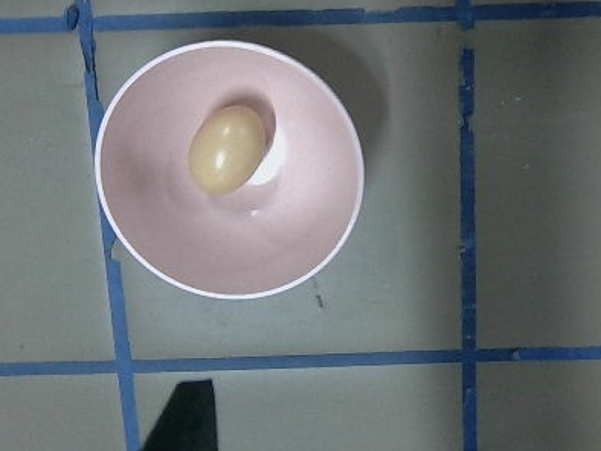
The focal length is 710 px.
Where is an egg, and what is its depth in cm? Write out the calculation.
Position in the image: (228, 150)
Endpoints: (196, 185), (260, 111)
Span in the image = sqrt((260 - 196)^2 + (185 - 111)^2) = 98 px
Real span ≈ 5.8 cm
Depth = focal length * real span / span in the image = 710 * 5.8 / 98 = 42.0 cm
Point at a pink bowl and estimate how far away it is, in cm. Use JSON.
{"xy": [232, 232], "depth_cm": 45.2}
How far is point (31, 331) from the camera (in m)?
0.487
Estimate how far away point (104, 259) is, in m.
0.477
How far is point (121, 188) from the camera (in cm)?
40.7
